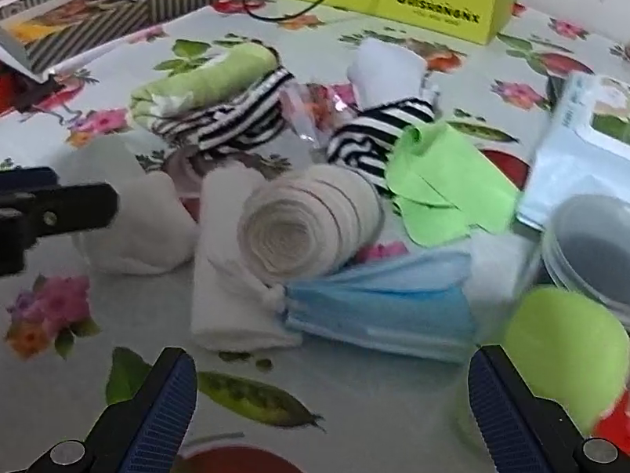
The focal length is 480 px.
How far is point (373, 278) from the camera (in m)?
0.197
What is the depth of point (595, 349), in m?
0.142
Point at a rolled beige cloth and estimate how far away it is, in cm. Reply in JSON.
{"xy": [307, 221], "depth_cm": 18.6}
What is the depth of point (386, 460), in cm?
17.4
